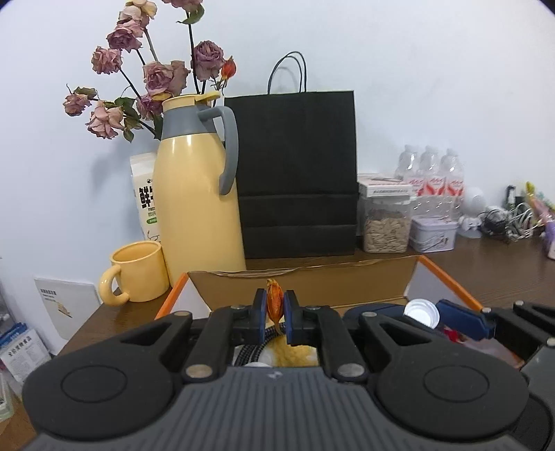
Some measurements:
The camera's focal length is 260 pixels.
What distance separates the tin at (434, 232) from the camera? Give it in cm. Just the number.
47.7
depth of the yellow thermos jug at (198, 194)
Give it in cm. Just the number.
35.4
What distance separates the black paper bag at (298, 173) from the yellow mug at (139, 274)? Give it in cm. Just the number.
33.4
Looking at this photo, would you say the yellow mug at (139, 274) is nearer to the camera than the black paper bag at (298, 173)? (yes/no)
Yes.
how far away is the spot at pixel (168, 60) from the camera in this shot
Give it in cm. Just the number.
50.2
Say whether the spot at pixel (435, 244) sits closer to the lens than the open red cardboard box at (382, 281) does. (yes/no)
No.
